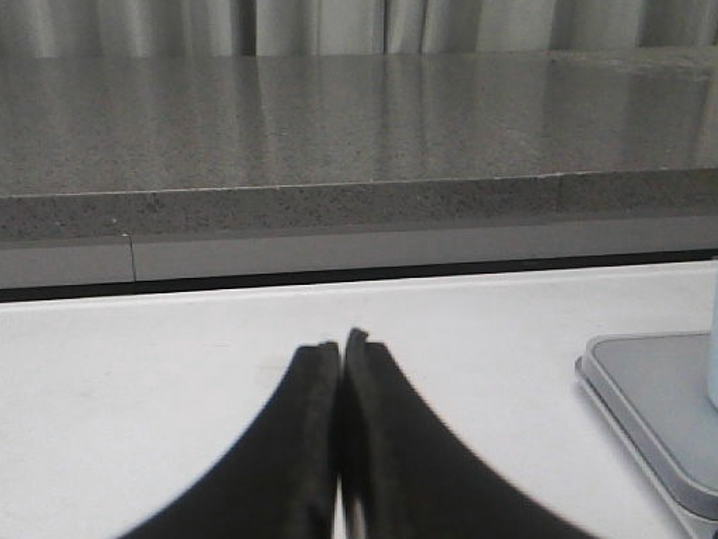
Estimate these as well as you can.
[request] Which one's nearer, the spot at 233,164 or the spot at 533,18? Reply in plain English.
[reply] That would be the spot at 233,164.
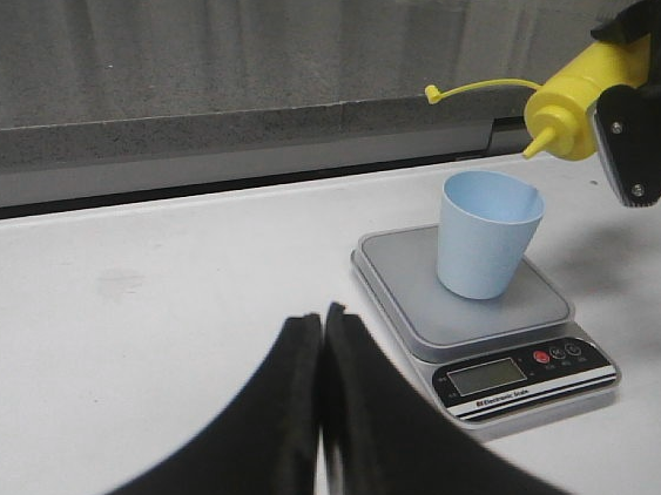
[request] Which one's nearer, the spot at 355,188 or the spot at 564,480? Reply in plain English.
[reply] That would be the spot at 564,480.
